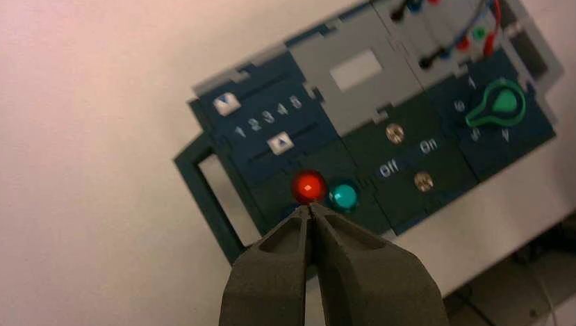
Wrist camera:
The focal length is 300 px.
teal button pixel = (x=344, y=195)
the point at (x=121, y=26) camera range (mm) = 375
